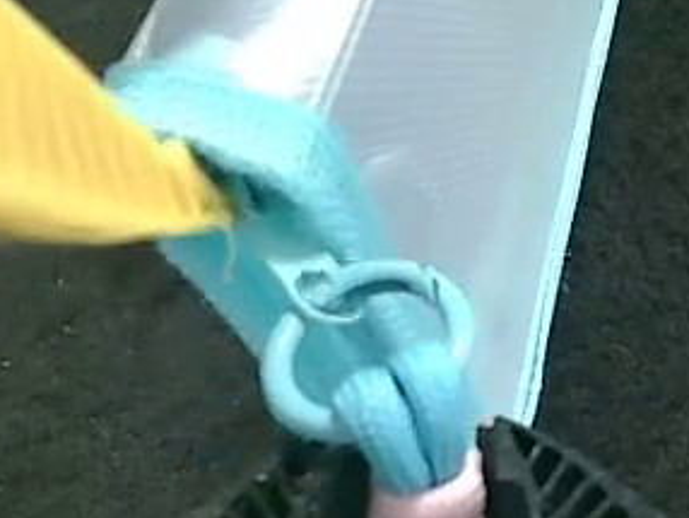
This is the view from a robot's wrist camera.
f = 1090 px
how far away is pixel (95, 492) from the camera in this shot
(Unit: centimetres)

24.7 cm

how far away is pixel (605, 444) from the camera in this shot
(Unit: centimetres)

24.8 cm

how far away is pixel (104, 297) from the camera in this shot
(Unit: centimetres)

27.3 cm

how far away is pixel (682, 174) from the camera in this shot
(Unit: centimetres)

28.1 cm

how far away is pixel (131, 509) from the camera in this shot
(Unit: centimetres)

24.5 cm

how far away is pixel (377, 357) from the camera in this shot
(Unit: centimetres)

12.9 cm

